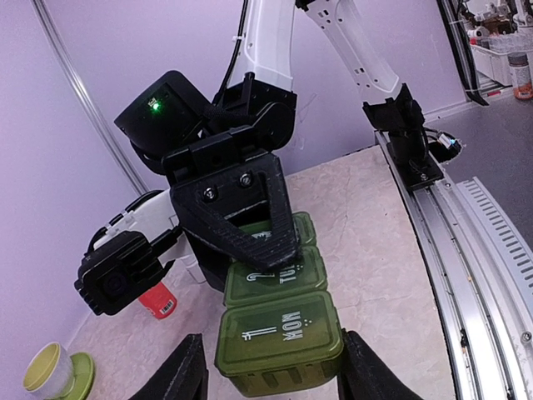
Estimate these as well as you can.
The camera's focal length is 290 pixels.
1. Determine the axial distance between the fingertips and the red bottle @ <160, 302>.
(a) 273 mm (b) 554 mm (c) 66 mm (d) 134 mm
(a) 273 mm
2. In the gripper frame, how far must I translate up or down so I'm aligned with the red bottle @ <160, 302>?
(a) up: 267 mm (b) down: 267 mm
(b) down: 267 mm
